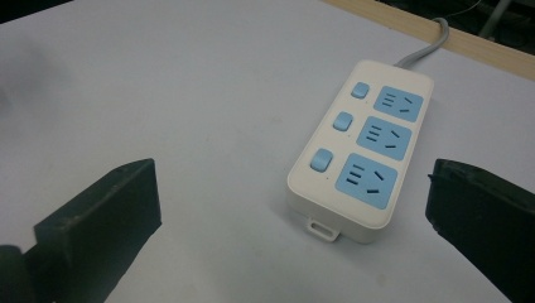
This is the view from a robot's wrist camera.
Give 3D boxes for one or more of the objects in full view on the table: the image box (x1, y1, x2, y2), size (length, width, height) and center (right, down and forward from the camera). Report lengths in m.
- white power strip: [286, 61, 434, 242], [0.163, 0.069, 0.031], [0.078, -0.008, 0.220] m

